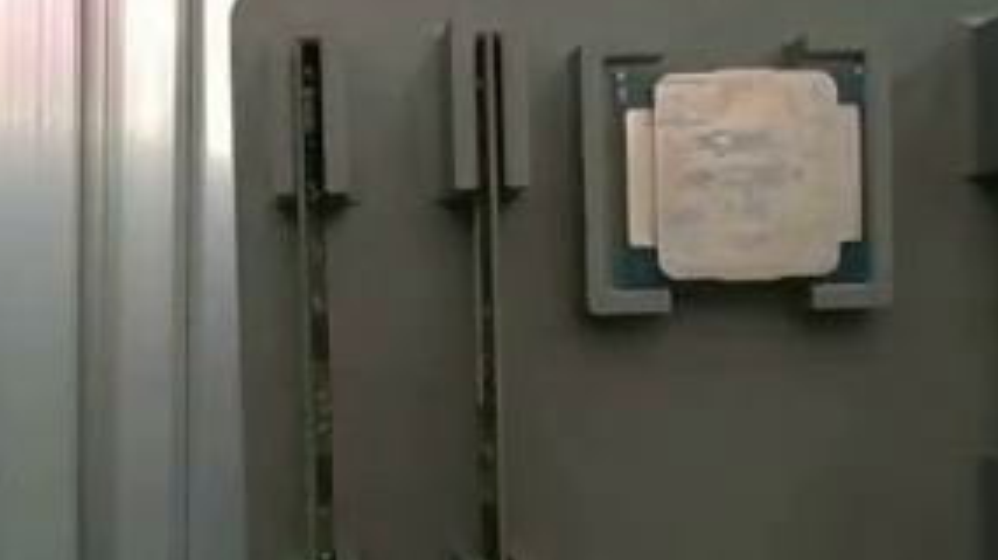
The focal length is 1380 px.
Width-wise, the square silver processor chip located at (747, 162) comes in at 4.8 cm.
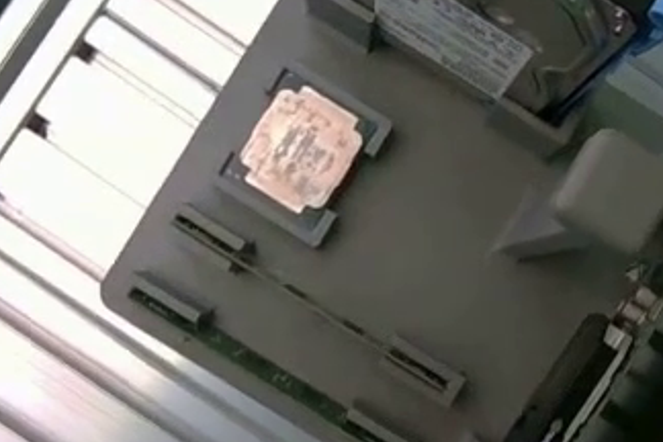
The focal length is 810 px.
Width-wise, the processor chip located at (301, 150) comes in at 4.4 cm.
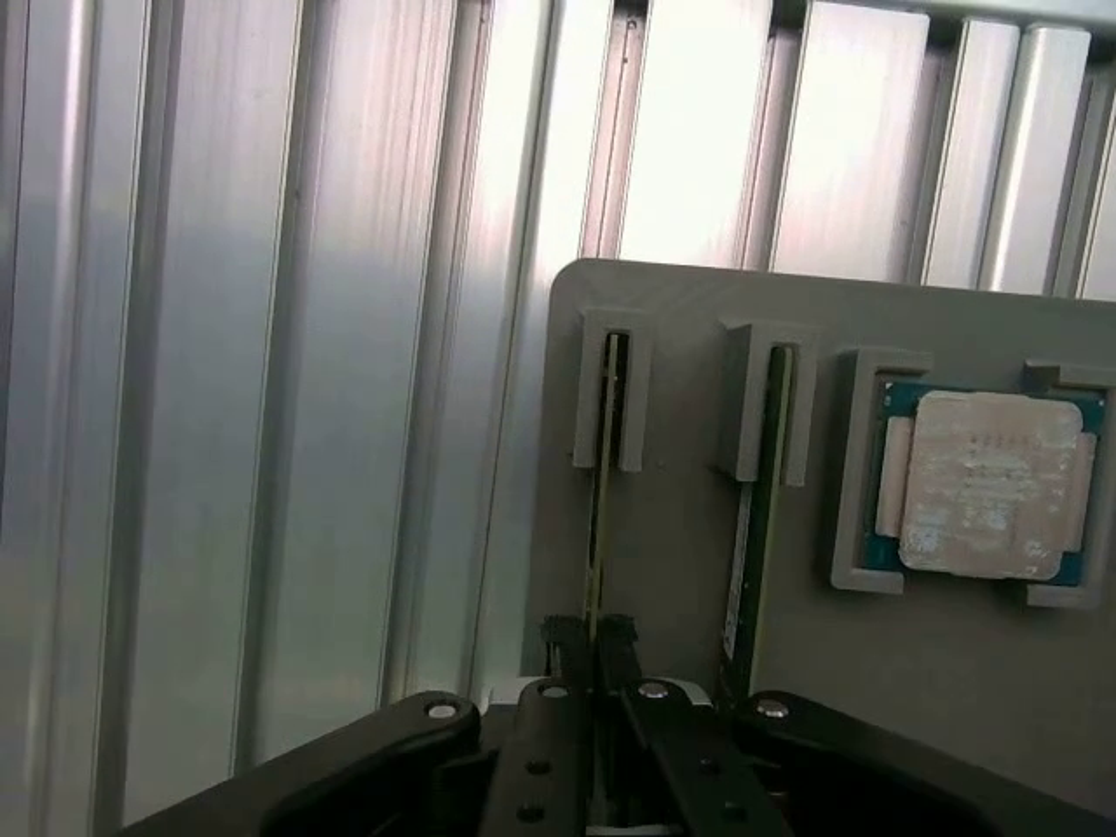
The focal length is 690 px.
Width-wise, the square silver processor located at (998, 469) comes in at 4.4 cm.
